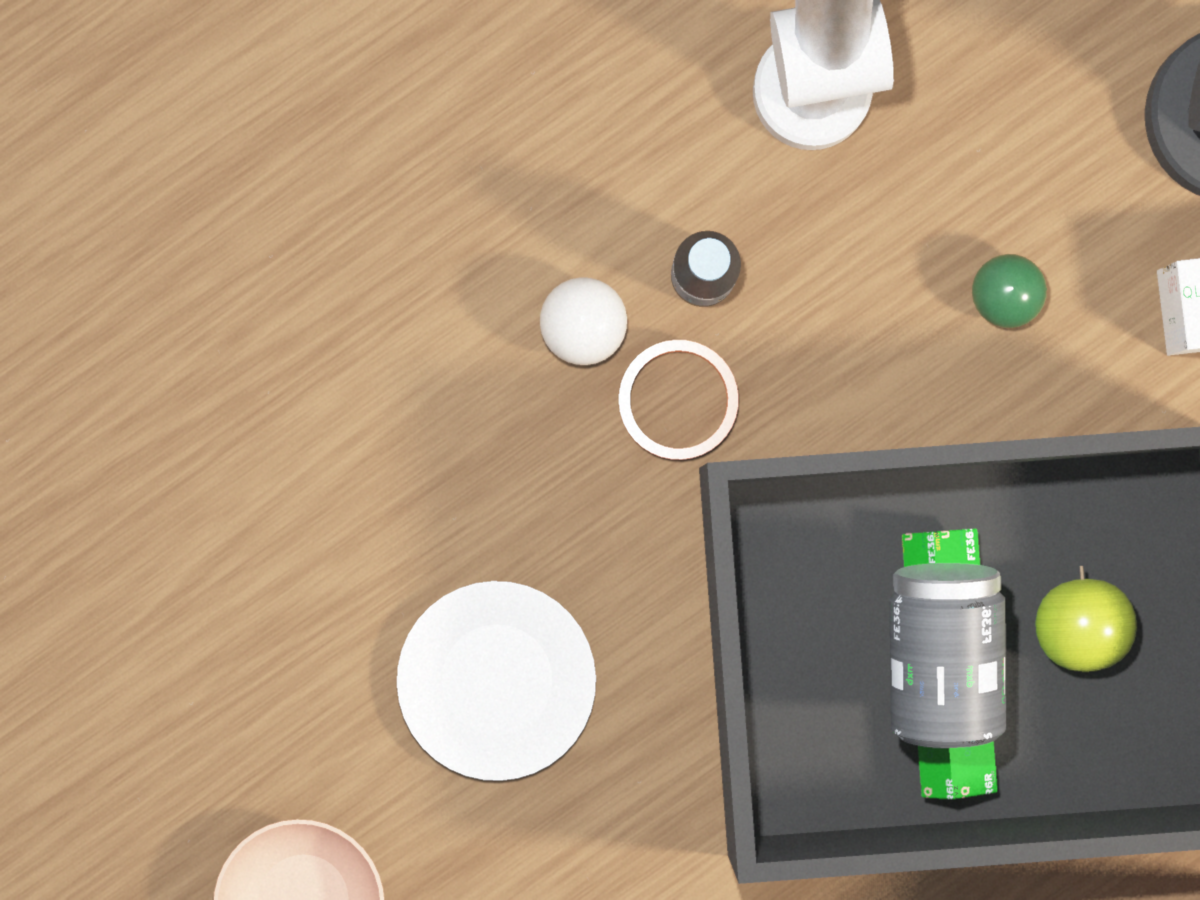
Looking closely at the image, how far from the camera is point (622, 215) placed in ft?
7.12

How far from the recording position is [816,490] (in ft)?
7.09

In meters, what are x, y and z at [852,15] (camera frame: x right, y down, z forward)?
(0.169, -0.292, 1.878)

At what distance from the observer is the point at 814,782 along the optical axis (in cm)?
215.6

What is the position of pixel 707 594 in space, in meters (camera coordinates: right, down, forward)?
(0.083, 0.112, 2.163)

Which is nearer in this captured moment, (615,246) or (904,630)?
(904,630)

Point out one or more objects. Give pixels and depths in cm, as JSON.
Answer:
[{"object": "plate", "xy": [496, 680], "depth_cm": 215.7}, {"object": "ball", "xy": [583, 321], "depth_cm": 210.2}]

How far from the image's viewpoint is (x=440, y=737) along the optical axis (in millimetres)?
2147

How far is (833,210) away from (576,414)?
10.03 inches

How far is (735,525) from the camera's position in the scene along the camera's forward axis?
2162 millimetres

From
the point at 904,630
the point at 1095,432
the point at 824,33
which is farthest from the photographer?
the point at 1095,432

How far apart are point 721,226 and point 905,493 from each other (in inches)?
9.89

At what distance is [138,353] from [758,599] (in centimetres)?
51.6

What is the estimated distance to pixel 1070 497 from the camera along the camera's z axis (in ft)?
7.09

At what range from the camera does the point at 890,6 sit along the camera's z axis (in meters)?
2.18

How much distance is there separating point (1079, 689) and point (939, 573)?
19.3 centimetres

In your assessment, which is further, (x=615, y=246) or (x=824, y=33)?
(x=615, y=246)

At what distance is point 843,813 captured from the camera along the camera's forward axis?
215.6 centimetres
